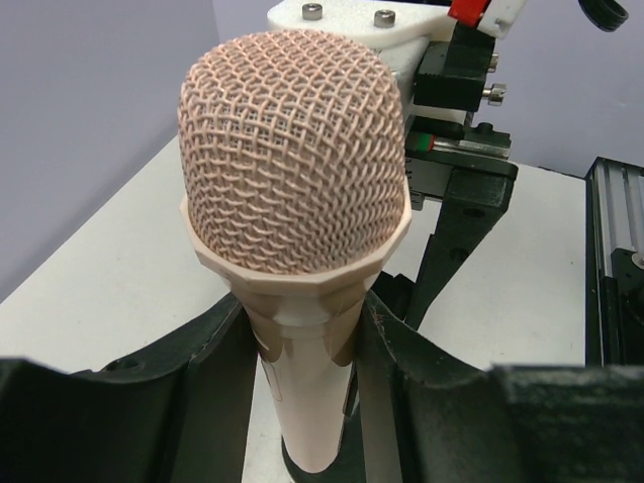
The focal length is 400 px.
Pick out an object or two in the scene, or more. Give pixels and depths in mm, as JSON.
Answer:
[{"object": "peach-pink microphone", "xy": [297, 161], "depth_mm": 60}]

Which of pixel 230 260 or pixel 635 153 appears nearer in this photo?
pixel 230 260

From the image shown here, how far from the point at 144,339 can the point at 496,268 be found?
471mm

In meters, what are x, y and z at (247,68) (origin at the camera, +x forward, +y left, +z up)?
(0.064, 0.012, 0.028)

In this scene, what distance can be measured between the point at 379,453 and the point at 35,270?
632 millimetres

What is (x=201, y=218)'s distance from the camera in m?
0.070

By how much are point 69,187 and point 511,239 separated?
2.118ft

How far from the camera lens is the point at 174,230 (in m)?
0.583

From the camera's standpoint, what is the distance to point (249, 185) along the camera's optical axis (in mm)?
62

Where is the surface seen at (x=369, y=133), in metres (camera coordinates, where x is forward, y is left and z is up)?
(0.063, -0.008, 0.017)

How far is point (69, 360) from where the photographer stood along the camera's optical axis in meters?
0.458

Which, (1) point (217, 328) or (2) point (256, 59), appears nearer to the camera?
(2) point (256, 59)

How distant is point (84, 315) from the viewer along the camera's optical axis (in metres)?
0.495

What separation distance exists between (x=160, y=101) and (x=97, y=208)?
0.213m

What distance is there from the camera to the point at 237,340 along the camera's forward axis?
0.103 metres

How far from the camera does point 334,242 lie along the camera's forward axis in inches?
2.69

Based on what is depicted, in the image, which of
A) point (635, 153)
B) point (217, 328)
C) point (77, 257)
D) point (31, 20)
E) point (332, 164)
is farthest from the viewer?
point (635, 153)

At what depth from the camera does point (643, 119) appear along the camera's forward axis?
2.041 ft
